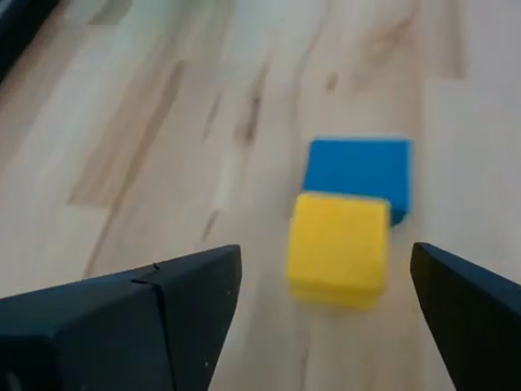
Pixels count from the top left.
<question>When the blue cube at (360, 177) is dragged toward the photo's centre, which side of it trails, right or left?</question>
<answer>right</answer>
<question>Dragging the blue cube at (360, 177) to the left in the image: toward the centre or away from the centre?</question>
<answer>toward the centre</answer>
